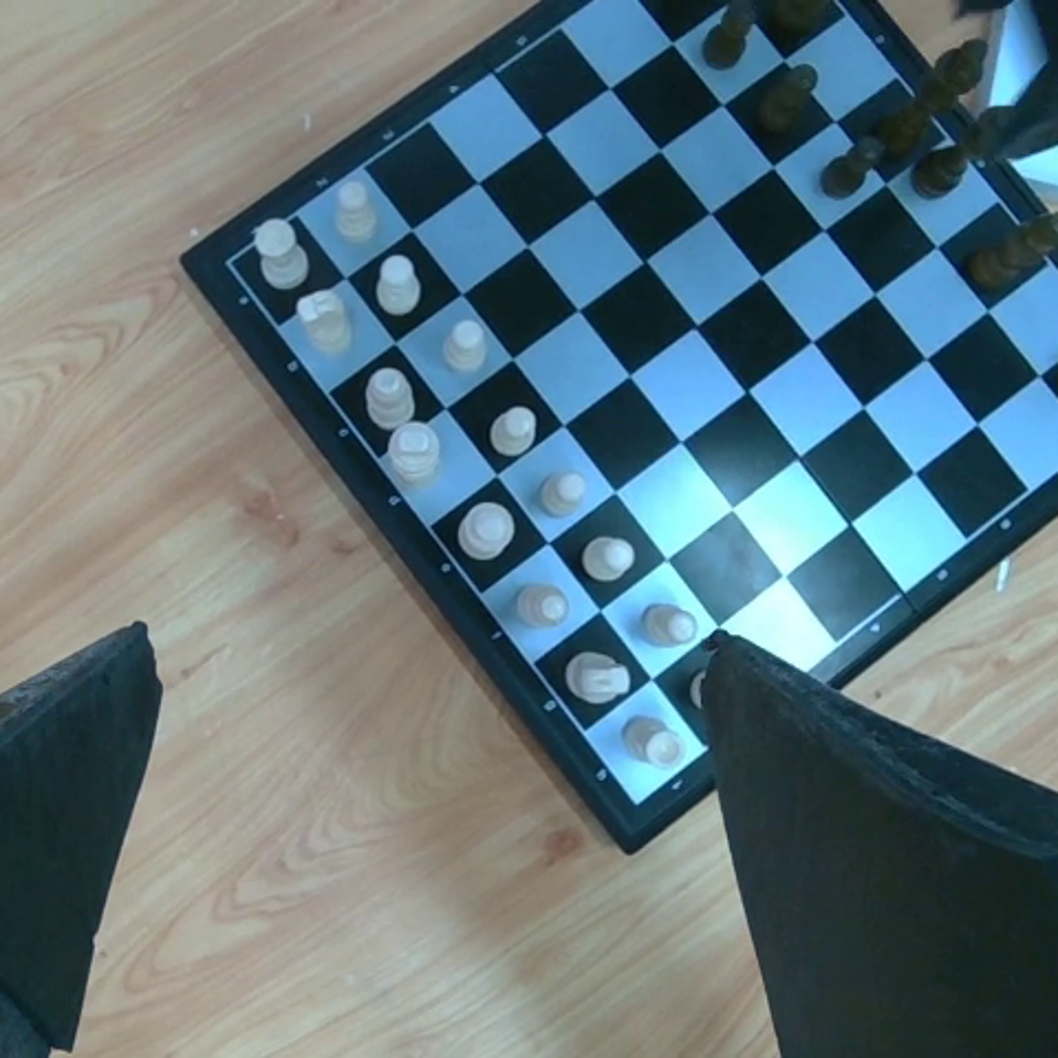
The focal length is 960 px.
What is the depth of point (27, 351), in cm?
37.5
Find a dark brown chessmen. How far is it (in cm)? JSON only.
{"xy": [1001, 263], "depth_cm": 35.4}
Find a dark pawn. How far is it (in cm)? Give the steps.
Position in the image: (845, 170)
Edge pixels: (826, 193), (877, 142)
Size in the image = √((877 - 826)² + (193 - 142)²) = 72 px
Physical size ≈ 2.6 cm
Distance from the camera = focal length × physical size / size in the image = 960 × 2.6 / 72 = 34.7 cm
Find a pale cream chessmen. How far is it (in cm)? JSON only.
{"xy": [274, 241], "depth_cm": 33.3}
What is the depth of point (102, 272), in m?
0.38
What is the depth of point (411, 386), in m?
0.36
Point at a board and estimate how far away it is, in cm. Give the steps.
Position in the image: (827, 430)
Edge pixels: (460, 59), (912, 627)
Size in the image = √((912 - 460)² + (627 - 59)²) = 726 px
Physical size ≈ 27.8 cm
Distance from the camera = focal length × physical size / size in the image = 960 × 27.8 / 726 = 36.8 cm
